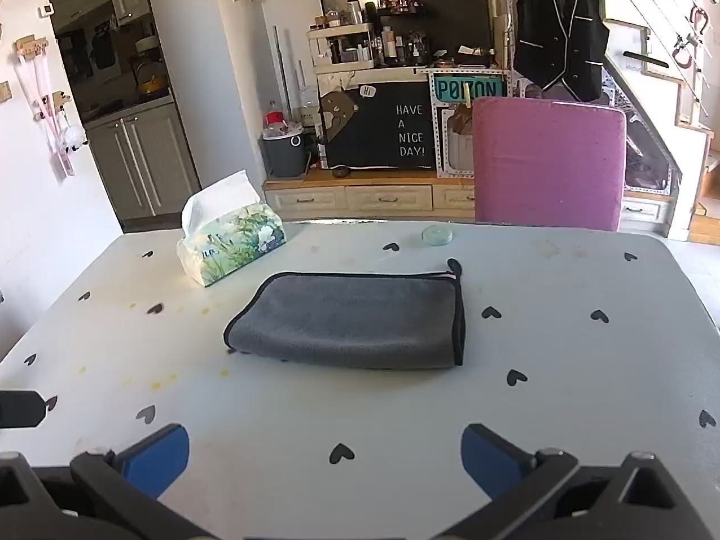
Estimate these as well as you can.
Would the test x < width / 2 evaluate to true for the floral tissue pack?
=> yes
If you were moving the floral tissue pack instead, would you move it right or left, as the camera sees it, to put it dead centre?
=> right
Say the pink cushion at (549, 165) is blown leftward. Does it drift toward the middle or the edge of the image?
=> the middle
